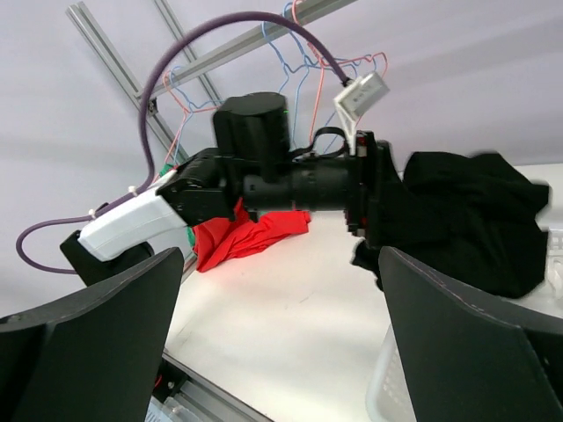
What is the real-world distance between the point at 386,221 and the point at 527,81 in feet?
2.00

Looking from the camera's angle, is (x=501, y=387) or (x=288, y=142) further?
(x=288, y=142)

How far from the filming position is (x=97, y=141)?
938mm

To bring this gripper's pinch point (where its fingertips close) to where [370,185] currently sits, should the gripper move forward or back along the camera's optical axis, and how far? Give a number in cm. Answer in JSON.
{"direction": "forward", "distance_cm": 16.9}

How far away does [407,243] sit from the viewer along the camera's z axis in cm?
33.1

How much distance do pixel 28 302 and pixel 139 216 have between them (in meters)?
0.67

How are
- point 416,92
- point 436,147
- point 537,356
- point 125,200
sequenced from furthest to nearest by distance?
point 436,147
point 416,92
point 125,200
point 537,356

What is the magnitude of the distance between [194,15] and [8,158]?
0.66m

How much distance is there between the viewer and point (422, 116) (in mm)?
863

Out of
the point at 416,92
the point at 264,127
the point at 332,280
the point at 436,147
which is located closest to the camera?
the point at 264,127

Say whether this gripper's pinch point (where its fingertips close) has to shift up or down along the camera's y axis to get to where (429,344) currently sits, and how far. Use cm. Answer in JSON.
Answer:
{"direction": "down", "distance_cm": 2.1}

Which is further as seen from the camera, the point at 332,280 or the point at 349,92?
the point at 332,280

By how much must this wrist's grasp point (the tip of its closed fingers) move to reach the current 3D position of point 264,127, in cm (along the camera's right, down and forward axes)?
(-1.5, -9.5, 15.1)

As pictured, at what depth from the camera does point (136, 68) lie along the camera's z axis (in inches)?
40.20

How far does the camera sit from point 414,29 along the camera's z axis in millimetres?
742

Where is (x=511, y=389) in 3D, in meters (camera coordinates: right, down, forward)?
(0.044, 0.033, 0.065)

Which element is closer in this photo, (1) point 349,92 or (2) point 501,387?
(2) point 501,387

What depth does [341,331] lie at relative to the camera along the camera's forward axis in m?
0.64

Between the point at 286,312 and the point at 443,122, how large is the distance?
59.7 cm

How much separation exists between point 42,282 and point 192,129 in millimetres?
632

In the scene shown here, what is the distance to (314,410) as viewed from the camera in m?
0.55

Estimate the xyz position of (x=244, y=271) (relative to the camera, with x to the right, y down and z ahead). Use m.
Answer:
(-0.102, 0.152, 0.935)

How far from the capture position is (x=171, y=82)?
2.563ft

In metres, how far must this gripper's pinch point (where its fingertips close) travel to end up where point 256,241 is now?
0.82

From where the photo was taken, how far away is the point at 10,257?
2.666ft

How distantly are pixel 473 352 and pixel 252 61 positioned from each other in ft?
3.56

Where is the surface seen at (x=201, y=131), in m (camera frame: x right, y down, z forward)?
(-0.283, -0.294, 1.199)
